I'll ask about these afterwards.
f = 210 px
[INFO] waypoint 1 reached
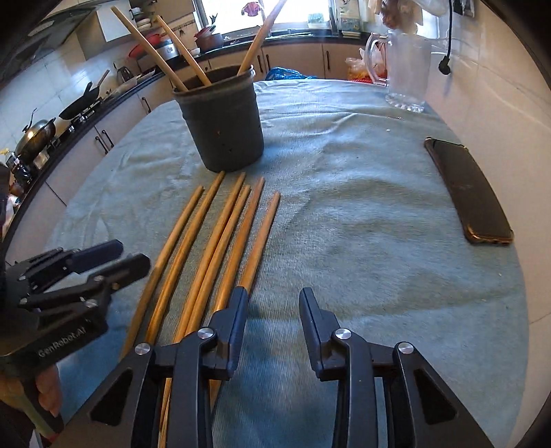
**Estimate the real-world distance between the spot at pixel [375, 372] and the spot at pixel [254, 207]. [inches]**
It's about 6.0 inches.

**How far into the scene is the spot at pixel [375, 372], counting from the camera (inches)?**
2.6 inches.

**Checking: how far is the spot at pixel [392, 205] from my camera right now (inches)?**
It's roughly 6.5 inches from the lens.

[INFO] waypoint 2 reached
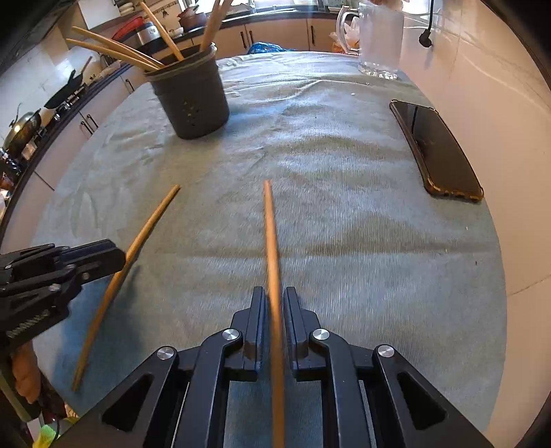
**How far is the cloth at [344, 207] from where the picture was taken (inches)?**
6.1 inches from the camera.

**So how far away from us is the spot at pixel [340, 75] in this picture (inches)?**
Depth: 10.4 inches.

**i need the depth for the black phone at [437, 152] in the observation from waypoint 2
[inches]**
Close to 6.4 inches.

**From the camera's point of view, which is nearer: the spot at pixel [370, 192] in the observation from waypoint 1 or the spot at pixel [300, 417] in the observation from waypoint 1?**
Looks like the spot at pixel [300, 417] in the observation from waypoint 1.

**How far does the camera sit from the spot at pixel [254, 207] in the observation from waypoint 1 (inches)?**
7.2 inches, roughly.

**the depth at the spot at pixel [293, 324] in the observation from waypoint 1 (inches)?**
Approximately 5.0 inches.

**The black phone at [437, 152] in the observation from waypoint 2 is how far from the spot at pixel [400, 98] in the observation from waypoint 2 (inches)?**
About 5.5 inches apart.

